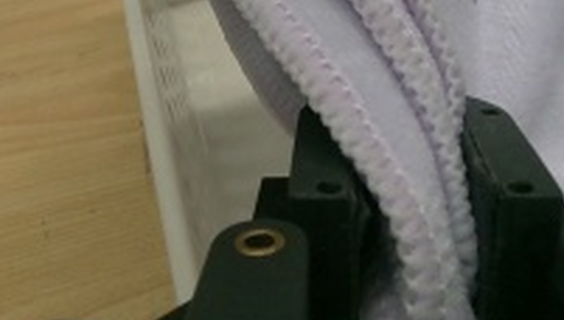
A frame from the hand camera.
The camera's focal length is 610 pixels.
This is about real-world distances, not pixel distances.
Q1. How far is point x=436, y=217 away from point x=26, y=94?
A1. 26.0 centimeters

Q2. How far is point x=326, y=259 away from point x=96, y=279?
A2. 18.1 centimeters

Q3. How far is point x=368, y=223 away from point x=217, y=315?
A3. 3.2 centimeters

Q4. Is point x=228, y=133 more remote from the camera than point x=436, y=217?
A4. yep

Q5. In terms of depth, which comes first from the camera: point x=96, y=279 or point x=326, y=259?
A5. point x=326, y=259

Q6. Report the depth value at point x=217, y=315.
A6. 6.0 centimeters

